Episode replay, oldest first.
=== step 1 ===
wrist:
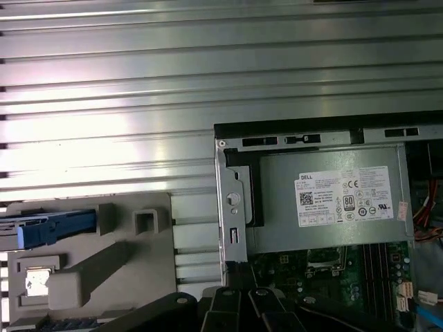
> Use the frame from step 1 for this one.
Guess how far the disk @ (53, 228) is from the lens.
~24 centimeters
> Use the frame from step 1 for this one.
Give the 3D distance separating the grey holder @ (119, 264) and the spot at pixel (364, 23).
~47 centimeters
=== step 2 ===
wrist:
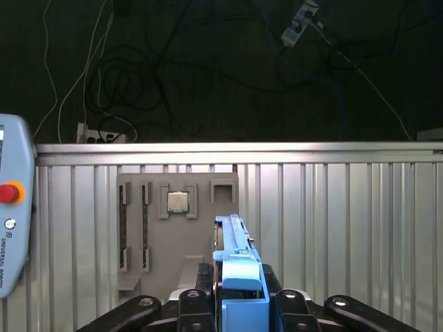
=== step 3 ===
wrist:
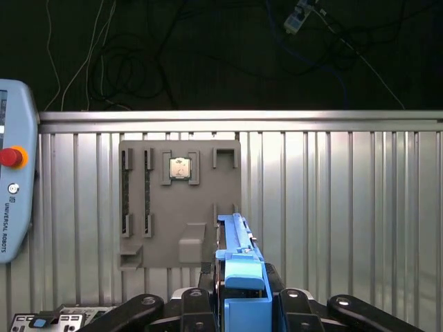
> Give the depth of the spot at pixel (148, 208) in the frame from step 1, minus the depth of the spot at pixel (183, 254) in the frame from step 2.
-10 centimeters
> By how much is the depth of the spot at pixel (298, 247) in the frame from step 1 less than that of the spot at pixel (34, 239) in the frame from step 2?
25 centimeters
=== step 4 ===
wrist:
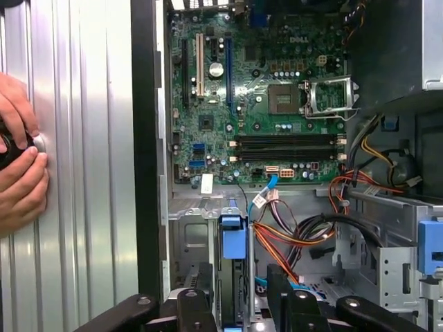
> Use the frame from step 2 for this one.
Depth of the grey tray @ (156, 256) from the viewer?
~46 centimeters
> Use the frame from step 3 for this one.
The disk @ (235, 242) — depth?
~17 centimeters
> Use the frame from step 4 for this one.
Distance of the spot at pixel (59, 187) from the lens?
~41 centimeters
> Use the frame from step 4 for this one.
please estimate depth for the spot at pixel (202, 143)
~38 centimeters
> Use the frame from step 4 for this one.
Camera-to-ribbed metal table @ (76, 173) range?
~41 centimeters
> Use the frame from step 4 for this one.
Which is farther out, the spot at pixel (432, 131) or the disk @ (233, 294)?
the spot at pixel (432, 131)
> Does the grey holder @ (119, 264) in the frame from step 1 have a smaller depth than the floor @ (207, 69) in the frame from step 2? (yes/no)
yes
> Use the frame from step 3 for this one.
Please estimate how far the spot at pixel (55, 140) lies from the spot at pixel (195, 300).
~46 centimeters
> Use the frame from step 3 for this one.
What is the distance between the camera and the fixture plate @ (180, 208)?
~46 centimeters
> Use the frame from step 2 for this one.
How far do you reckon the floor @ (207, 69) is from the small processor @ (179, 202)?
~98 centimeters
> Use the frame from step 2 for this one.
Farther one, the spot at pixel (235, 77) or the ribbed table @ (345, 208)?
the spot at pixel (235, 77)
